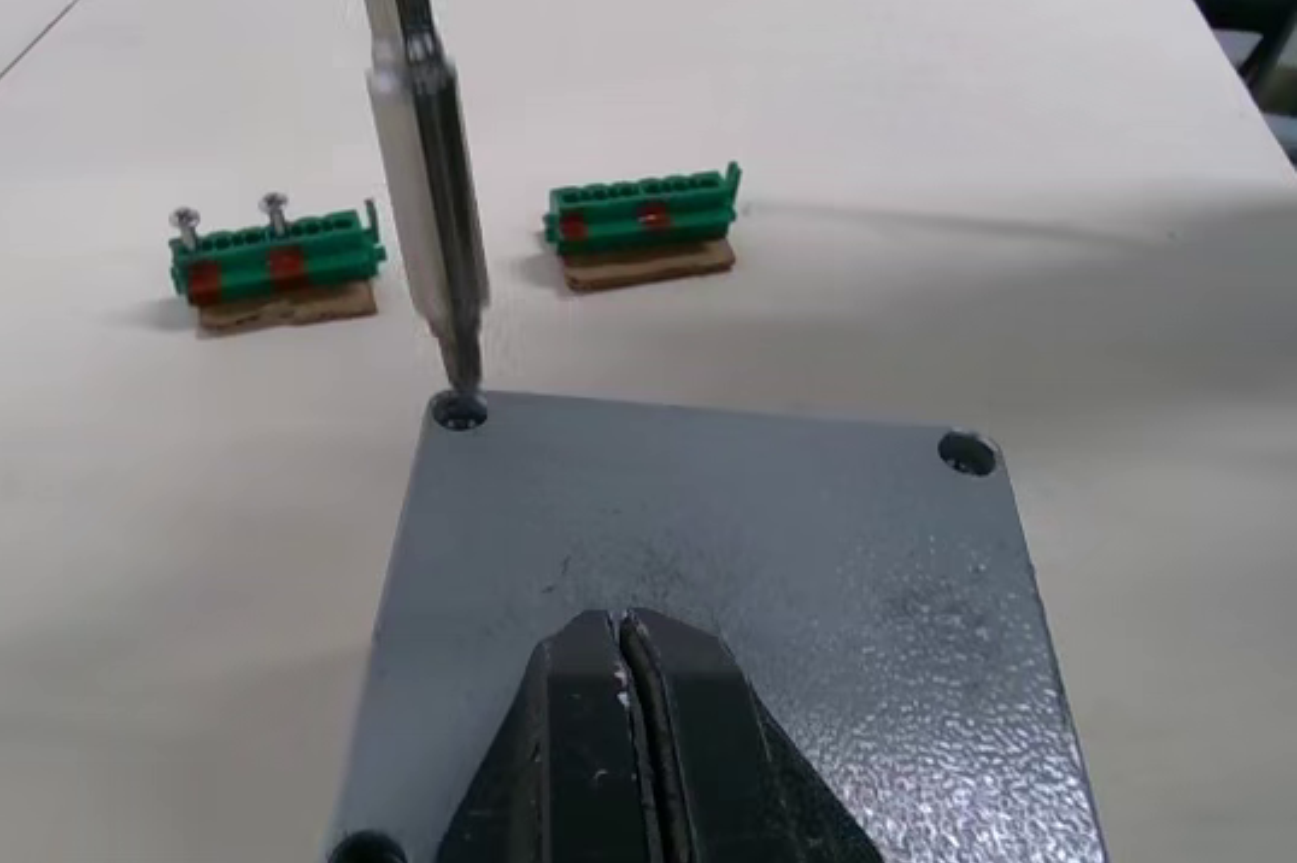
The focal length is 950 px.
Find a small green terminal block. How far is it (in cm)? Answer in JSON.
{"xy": [678, 208], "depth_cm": 22.7}
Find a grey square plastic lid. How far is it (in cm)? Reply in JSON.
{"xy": [854, 558], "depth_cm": 11.2}
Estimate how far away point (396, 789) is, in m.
0.089
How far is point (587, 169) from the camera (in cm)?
26.2
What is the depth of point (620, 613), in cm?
10.5
